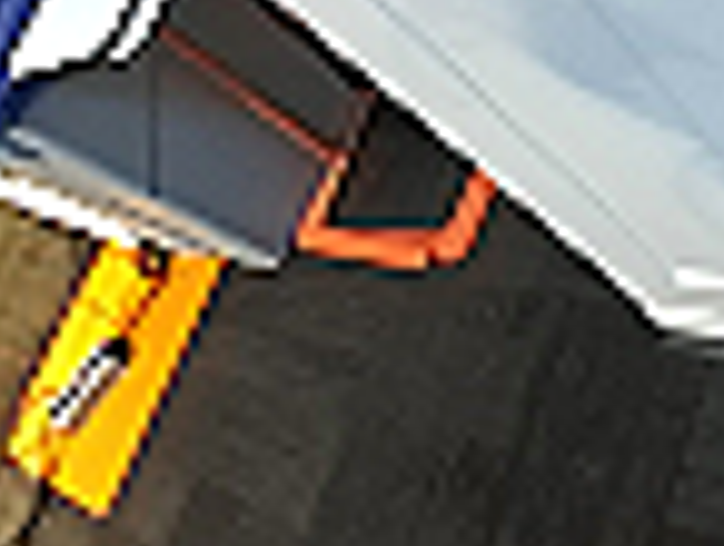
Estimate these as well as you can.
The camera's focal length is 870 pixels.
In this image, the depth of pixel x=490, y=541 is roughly 1.21 metres.
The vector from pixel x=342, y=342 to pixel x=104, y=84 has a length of 0.57 metres.
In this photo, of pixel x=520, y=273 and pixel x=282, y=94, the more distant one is pixel x=282, y=94.
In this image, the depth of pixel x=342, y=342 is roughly 1.56 metres.
